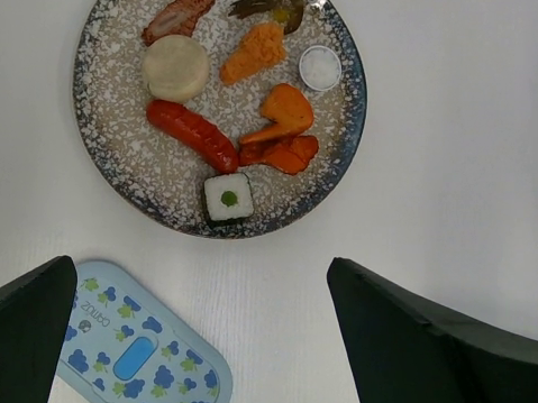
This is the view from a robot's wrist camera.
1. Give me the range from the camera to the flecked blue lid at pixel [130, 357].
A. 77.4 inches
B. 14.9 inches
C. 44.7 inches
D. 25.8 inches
B.
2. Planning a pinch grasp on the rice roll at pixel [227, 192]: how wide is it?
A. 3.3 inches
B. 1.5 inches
B.
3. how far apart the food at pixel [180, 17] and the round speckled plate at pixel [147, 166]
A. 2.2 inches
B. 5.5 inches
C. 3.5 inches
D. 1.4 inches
B.
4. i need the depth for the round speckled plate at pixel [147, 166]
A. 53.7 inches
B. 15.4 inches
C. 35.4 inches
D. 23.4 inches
B.
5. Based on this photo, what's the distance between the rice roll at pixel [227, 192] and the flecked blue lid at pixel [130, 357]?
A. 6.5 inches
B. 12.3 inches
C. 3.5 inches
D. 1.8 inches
A.
